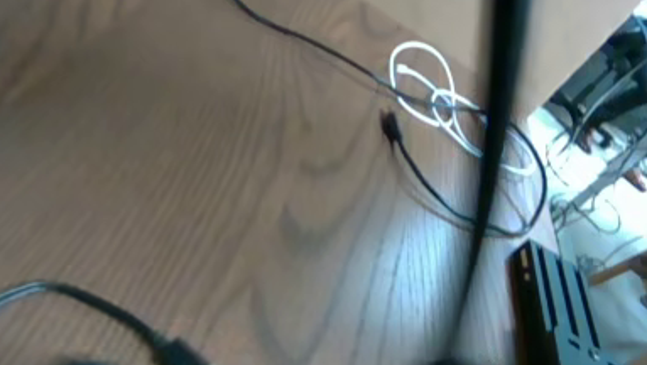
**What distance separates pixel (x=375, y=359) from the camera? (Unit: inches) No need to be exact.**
Approximately 13in.

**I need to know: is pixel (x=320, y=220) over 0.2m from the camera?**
yes

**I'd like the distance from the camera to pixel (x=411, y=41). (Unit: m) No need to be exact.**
Around 0.73m.

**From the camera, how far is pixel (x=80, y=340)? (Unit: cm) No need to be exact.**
About 24cm from the camera.

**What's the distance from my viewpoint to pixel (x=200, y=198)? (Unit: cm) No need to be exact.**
I'd say 34cm.

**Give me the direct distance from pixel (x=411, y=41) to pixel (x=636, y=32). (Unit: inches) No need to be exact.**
Roughly 119in in a straight line.

